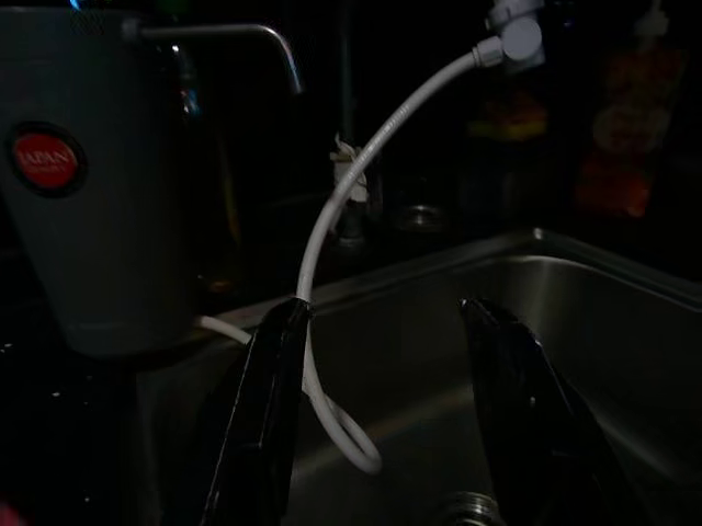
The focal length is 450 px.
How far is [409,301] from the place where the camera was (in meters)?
0.49

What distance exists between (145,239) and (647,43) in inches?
22.42

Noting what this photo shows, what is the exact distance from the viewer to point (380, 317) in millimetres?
472

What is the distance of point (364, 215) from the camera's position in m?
0.47

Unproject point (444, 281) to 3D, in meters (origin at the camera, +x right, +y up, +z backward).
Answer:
(0.105, -0.026, -0.507)

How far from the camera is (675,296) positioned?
0.46 m

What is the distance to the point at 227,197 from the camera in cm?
40.4

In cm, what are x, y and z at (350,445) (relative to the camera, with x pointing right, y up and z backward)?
(-0.2, -13.5, -31.8)

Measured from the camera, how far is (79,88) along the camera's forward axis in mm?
261

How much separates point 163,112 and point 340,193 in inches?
5.52

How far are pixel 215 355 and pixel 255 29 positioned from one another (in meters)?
0.27

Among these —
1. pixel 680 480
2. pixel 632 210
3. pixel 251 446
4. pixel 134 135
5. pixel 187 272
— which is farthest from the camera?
pixel 632 210

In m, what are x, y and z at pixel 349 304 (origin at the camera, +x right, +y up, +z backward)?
(-0.004, -0.047, -0.452)

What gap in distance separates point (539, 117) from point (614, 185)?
0.428 feet

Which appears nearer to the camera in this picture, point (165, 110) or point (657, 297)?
point (165, 110)

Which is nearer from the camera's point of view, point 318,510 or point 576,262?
point 318,510

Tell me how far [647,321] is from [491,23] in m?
0.35

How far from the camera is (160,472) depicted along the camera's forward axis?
29.7cm

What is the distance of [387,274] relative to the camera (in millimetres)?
488

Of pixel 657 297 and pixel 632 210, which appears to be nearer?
pixel 657 297

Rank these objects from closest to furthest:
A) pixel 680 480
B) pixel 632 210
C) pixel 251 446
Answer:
pixel 251 446 < pixel 680 480 < pixel 632 210

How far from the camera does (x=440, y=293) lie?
50.7cm

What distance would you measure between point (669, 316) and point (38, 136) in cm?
56.3
